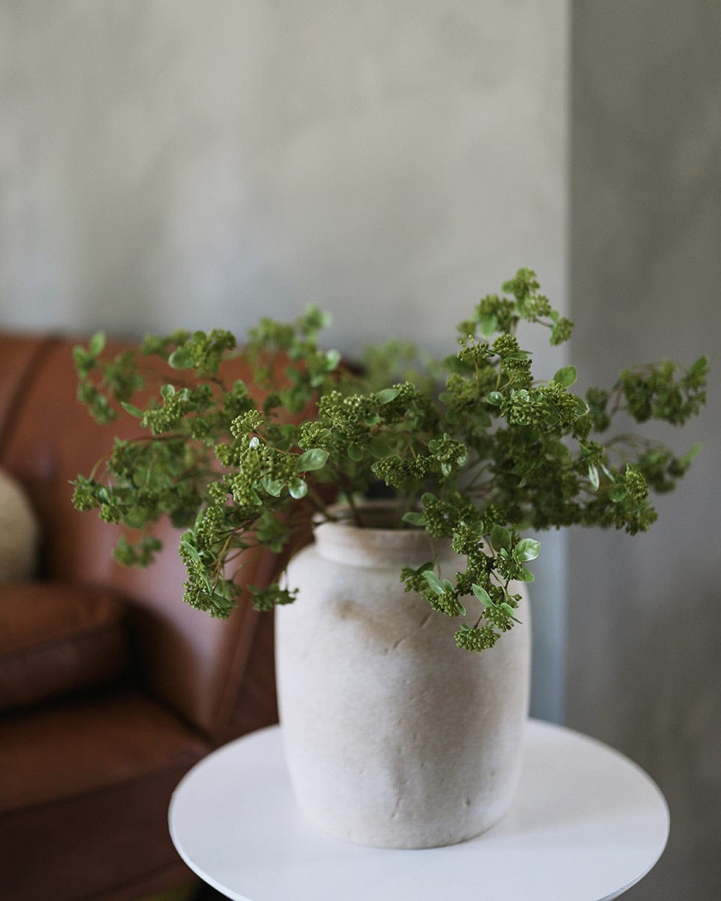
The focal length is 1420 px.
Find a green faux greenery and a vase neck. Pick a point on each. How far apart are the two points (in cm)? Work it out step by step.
Green faux greenery: at (379, 436), depth ≈ 119.2 cm
Vase neck: at (373, 545), depth ≈ 123.7 cm
Offset in the image plane ≈ 9.5 cm
Depth offset = 123.7 − 119.2 = 4.5 cm
Distance = √(offset in the image plane² + depth offset²) = √(9.5² + 4.5²) = 10.5 cm
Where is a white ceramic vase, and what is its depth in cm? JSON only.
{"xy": [392, 698], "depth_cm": 118.9}
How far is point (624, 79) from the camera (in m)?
1.523
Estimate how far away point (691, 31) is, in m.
1.547
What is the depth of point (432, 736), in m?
1.192
